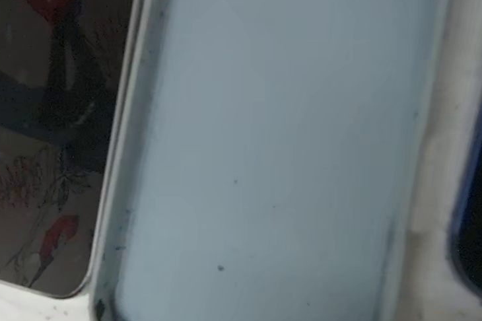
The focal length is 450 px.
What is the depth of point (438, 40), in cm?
10.5
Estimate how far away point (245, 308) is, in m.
0.12
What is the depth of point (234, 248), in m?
0.12
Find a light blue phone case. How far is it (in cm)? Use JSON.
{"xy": [283, 54], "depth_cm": 11.9}
